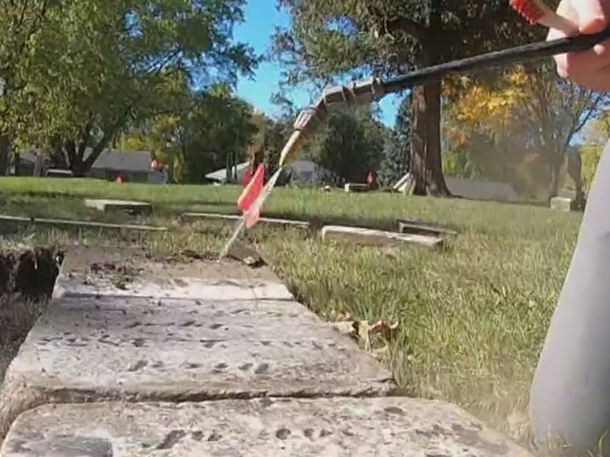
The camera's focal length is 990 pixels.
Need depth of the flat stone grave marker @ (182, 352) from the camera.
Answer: roughly 144.8 centimetres
